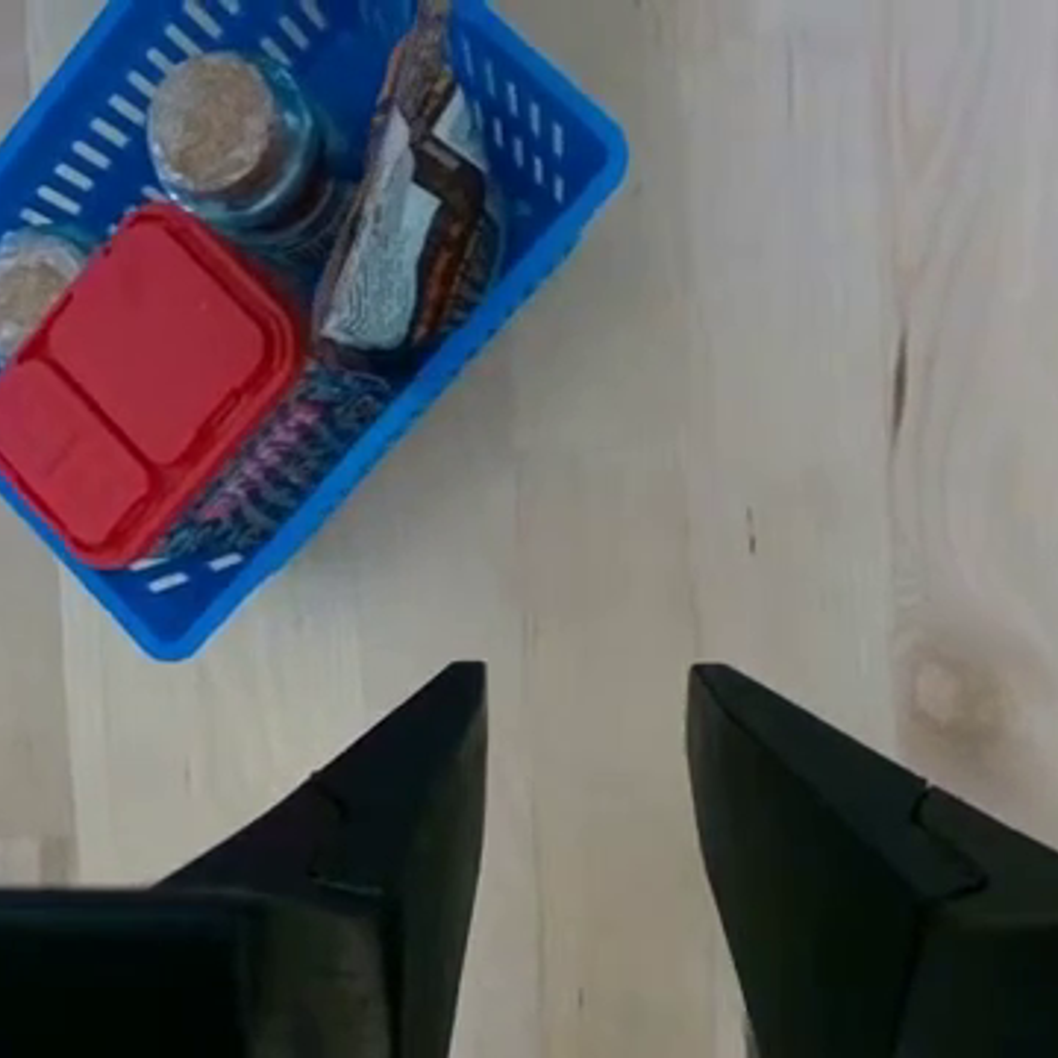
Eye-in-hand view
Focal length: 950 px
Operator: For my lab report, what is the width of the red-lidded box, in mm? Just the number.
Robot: 65
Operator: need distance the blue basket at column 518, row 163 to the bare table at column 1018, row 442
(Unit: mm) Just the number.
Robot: 141
